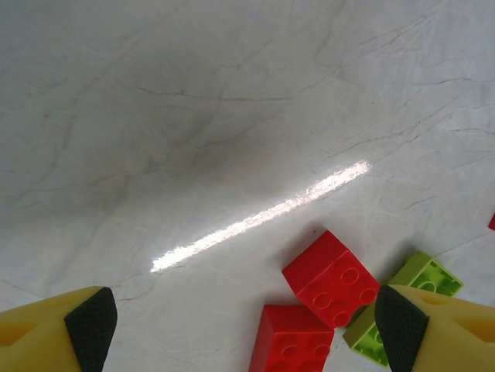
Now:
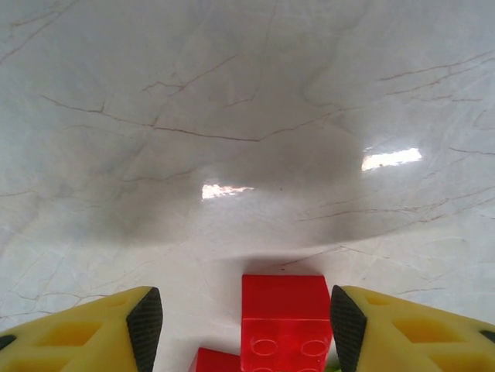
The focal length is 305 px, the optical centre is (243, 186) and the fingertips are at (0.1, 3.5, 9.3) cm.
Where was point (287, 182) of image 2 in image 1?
[315, 127]
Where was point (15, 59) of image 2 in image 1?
[121, 62]
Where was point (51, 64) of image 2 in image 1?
[147, 62]
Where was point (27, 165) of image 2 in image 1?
[121, 148]
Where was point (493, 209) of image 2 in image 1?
[448, 123]
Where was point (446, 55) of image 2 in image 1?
[394, 23]
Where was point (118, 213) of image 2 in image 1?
[193, 178]
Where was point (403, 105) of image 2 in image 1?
[377, 59]
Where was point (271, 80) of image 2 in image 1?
[295, 53]
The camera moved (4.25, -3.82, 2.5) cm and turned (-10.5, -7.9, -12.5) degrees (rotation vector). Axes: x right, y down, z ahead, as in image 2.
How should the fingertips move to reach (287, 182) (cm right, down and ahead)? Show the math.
In image 1: (315, 127)
Lens distortion: small
Without the rotation = (315, 127) rotated by (10.5, 7.9, 12.5) degrees = (385, 86)
Shift in x = 385 − 287 = 98 px
Pixels from centre = 385 − 243 = 142 px
Depth = (focal length × move right − pixels from centre × move ahead) / shift = (305 × 4.25 − 142 × 2.5) / 98 = (1296.25 − 355) / 98 = 941.25 / 98 = 9.6 cm
Right of the camera = (x − centre x) × depth / focal length = (287 − 243) × 9.6 / 305 = 1.4 cm
Down from the camera = (y − centre y) × depth / focal length = (182 − 186) × 9.6 / 305 = -0.1 cm
Offset = (right, down, depth) − fingertips = (1.4, -0.1, 9.6) − (0.1, 3.5, 9.3) = (1.3, -3.6, 0.3) cm
If I closed now, would that point be between the fingertips? no
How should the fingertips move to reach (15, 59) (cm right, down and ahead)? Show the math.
In image 1: (121, 62)
Lens distortion: small
Without the rotation = (121, 62) rotated by (10.5, 7.9, 12.5) degrees = (195, -24)
Shift in x = 195 − 15 = 180 px
Pixels from centre = 195 − 243 = -48 px
Depth = (focal length × move right − pixels from centre × move ahead) / shift = (305 × 4.25 − (-48) × 2.5) / 180 = (1296.25 − (-120)) / 180 = 1416.25 / 180 = 7.9 cm
Right of the camera = (x − centre x) × depth / focal length = (15 − 243) × 7.9 / 305 = -5.9 cm
Down from the camera = (y − centre y) × depth / focal length = (59 − 186) × 7.9 / 305 = -3.3 cm
Offset = (right, down, depth) − fingertips = (-5.9, -3.3, 7.9) − (0.1, 3.5, 9.3) = (-6.0, -6.8, -1.4) cm
If I closed now, would that point be between the fingertips? no
